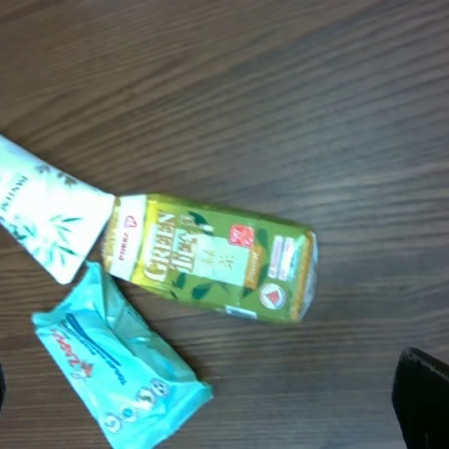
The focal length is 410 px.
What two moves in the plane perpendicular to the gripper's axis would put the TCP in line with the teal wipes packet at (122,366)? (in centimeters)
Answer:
left 4.9, down 12.5
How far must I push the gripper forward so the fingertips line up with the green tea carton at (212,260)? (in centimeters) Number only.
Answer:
14.5
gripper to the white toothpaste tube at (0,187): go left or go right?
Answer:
left
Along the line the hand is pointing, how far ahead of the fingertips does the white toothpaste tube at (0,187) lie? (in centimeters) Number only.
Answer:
21.0
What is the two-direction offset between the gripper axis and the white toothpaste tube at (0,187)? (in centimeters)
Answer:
left 14.7, down 2.9
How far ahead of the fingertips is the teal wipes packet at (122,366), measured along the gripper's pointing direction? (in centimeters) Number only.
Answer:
13.0
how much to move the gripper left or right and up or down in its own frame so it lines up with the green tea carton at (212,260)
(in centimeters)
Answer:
right 0.9, down 5.3
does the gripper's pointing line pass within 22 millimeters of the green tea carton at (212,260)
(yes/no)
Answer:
no
